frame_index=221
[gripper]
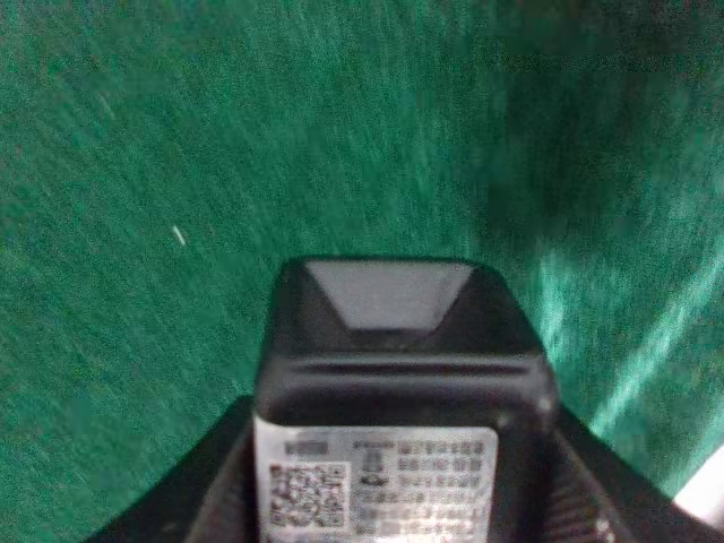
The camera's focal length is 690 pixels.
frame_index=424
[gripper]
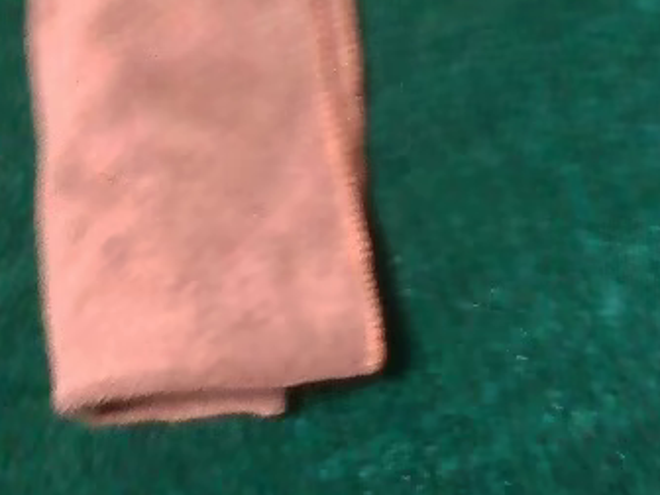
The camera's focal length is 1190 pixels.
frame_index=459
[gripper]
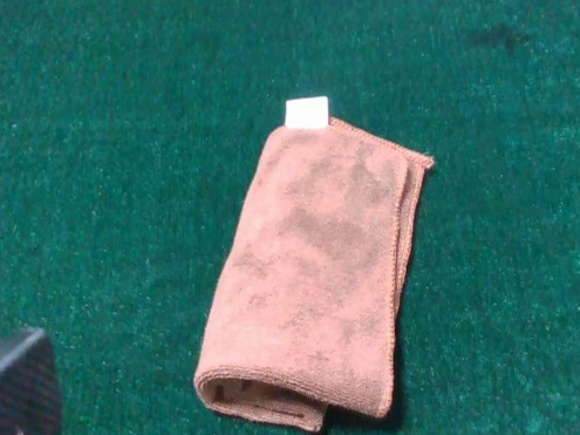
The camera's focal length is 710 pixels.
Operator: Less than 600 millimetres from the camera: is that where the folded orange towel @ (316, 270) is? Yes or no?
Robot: Yes.
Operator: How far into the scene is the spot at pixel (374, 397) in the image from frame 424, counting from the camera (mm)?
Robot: 374 millimetres.
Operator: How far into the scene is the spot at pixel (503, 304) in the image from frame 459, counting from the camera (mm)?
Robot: 394 millimetres.
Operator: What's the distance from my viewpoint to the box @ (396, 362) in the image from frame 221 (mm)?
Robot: 90 millimetres.
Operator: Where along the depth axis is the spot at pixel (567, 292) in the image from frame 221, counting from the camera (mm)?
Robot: 248 millimetres.
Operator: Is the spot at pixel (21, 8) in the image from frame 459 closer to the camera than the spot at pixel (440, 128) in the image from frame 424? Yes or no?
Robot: No.
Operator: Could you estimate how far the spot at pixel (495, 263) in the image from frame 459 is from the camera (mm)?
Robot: 406 millimetres.
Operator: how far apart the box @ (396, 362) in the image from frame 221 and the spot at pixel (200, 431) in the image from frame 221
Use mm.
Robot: 200 millimetres.
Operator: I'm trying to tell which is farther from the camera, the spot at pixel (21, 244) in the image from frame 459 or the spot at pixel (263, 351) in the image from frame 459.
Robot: The spot at pixel (21, 244) in the image from frame 459.
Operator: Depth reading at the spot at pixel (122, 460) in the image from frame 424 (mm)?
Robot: 375 millimetres.
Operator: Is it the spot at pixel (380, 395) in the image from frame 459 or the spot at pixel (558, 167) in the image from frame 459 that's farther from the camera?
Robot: The spot at pixel (558, 167) in the image from frame 459.
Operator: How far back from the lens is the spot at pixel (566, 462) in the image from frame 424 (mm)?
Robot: 370 millimetres.
